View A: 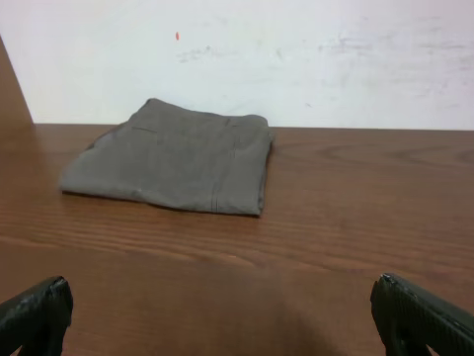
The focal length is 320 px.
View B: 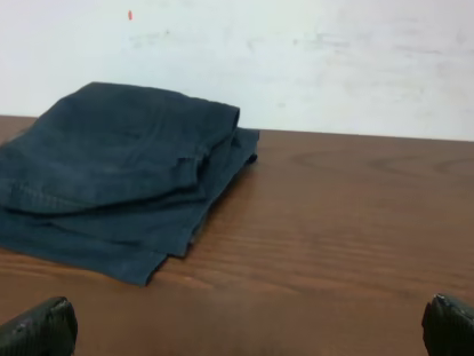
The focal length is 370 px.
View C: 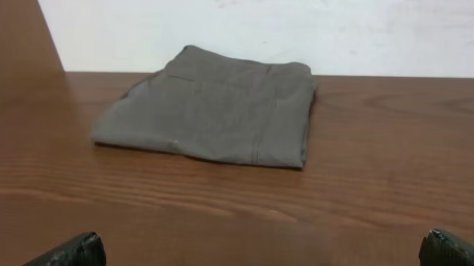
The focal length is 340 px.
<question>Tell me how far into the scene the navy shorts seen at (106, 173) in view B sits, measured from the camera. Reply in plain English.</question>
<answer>The camera is 38.3 cm from the navy shorts seen at (106, 173) in view B.</answer>
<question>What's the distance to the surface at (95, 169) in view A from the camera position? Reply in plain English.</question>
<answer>The camera is 42.1 cm from the surface at (95, 169) in view A.</answer>
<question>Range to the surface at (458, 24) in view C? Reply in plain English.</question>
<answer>That's 49.7 cm.</answer>
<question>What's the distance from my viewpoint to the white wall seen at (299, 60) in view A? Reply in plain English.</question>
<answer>I'd estimate 54.5 cm.</answer>
